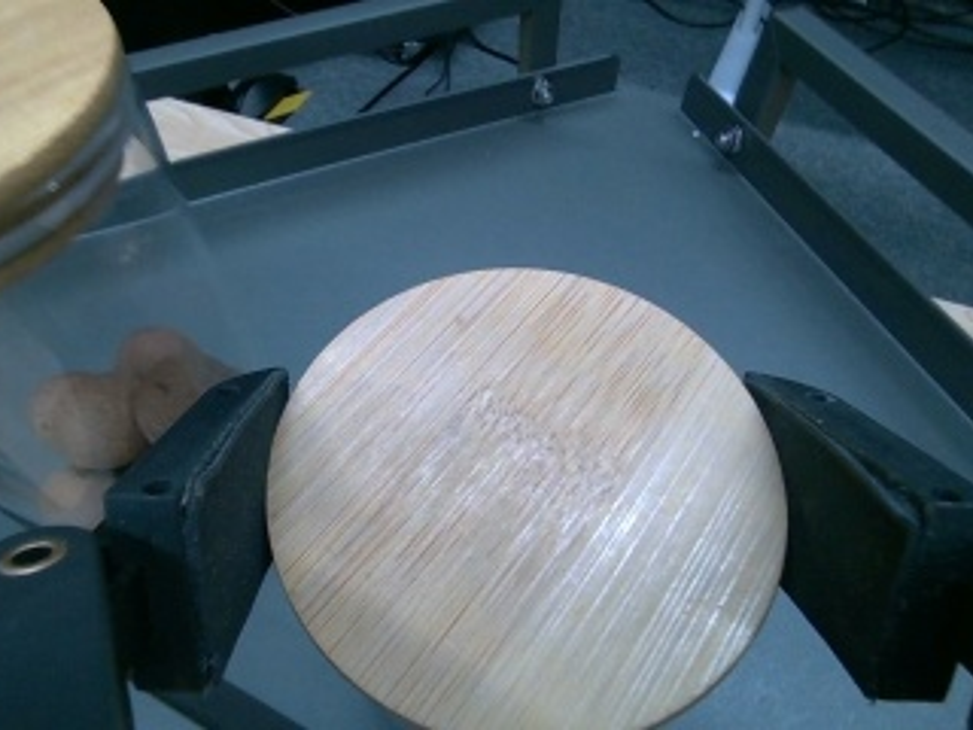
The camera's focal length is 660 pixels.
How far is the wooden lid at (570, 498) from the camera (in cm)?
8.5
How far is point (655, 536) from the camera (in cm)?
8.2
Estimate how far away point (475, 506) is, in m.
0.084
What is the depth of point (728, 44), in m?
1.492
